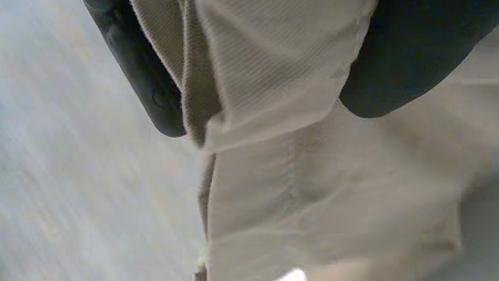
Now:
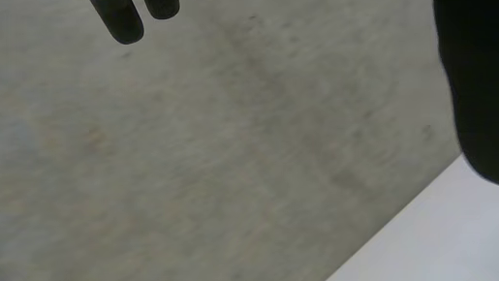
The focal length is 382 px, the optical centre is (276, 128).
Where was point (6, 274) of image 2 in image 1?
[2, 145]
